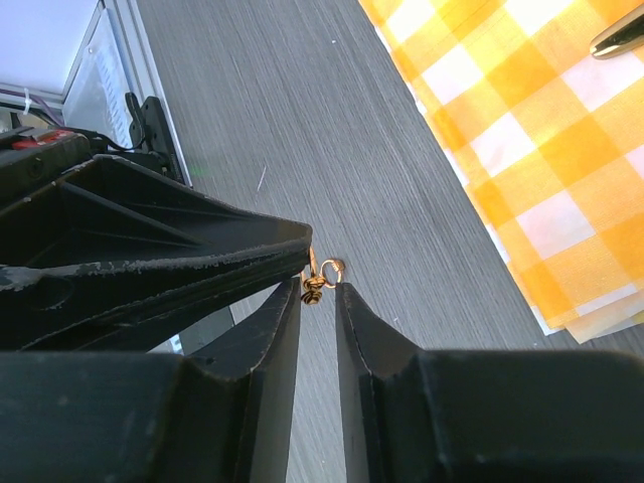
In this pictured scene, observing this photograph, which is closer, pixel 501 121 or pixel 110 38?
pixel 501 121

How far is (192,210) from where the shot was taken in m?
0.14

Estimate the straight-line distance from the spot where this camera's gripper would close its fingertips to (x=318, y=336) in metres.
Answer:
0.17

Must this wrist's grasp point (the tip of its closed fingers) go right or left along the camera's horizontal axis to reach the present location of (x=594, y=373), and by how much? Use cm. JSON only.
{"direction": "right", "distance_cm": 2.6}

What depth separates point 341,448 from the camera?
30.3cm

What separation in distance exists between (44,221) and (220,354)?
76mm

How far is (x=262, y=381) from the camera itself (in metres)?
0.06

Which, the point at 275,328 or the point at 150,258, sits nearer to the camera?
the point at 275,328

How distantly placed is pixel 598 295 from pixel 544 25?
0.440 feet

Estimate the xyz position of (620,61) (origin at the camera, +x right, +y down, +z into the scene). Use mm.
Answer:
(134, -81, 176)

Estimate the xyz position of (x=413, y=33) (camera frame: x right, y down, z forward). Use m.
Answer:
(0.054, -0.124, 0.235)

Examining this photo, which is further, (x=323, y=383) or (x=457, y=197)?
(x=323, y=383)

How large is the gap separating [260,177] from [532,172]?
221mm

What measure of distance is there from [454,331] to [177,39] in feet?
1.34

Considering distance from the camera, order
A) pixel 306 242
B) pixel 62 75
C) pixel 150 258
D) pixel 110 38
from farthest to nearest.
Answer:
pixel 62 75 → pixel 110 38 → pixel 306 242 → pixel 150 258

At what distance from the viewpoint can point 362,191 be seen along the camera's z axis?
0.28 meters

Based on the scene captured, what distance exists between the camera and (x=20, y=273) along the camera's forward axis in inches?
3.41

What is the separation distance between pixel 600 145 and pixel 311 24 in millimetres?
218

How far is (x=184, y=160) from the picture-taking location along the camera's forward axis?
1.401 feet

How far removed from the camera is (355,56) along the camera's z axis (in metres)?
0.28

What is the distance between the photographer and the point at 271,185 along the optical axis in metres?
0.34

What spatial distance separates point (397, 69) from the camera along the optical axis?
247 mm

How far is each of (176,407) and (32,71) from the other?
76.8cm

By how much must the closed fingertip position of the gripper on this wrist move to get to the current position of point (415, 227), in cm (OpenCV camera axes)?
(6.1, -2.6, 10.3)

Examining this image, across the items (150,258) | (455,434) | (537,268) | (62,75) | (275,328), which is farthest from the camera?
(62,75)

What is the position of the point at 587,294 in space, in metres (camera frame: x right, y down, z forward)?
(0.123, 0.025, 0.182)

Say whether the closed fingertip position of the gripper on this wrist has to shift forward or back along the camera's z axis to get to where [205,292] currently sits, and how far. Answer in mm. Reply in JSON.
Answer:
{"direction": "back", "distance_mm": 30}
